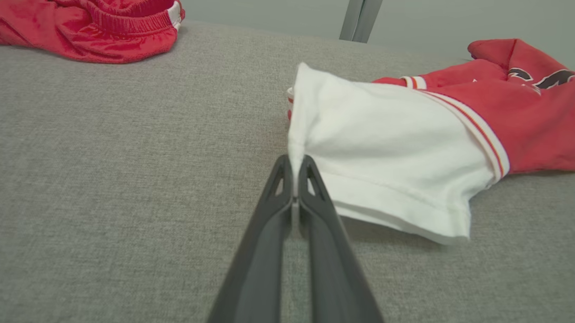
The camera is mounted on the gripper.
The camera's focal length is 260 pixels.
Find which of pixel [524, 240] and pixel [452, 306] lies farther from the camera.
Answer: pixel [524, 240]
Determine the distance from pixel [452, 306] to pixel [524, 240].
Answer: 7.4 cm
Which one is more distant from the lens: pixel [68, 63] or pixel [389, 21]?
Answer: pixel [389, 21]
What's the range from the camera to pixel [185, 279]?
Answer: 11.8 cm
Give me the direct distance from pixel [478, 284] to pixel [185, 279].
Answer: 14.8 cm
